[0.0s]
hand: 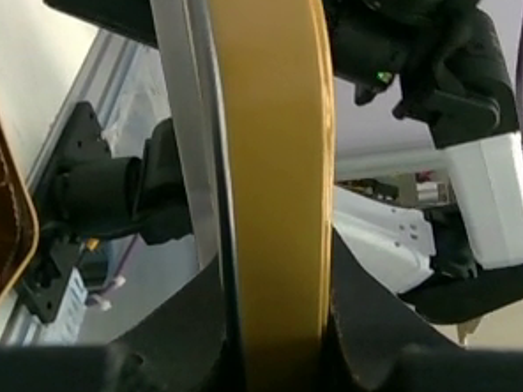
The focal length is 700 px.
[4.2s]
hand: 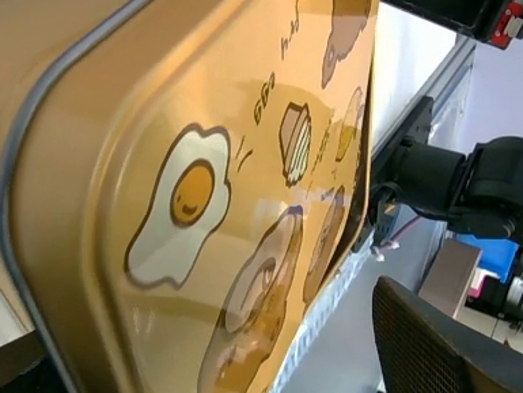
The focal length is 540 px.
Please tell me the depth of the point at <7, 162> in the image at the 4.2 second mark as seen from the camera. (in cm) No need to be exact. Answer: about 7 cm
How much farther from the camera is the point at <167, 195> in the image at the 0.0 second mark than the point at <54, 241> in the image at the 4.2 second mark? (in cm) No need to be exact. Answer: 44 cm
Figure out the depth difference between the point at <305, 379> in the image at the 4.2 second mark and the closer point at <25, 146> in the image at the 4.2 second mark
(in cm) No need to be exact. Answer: about 42 cm
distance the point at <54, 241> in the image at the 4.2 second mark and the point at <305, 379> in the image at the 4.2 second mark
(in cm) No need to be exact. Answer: about 46 cm
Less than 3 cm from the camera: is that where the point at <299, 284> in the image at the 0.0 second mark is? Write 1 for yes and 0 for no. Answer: 0
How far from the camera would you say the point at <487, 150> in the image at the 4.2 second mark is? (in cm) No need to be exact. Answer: about 48 cm
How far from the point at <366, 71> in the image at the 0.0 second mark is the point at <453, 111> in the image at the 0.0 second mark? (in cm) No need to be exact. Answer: about 6 cm
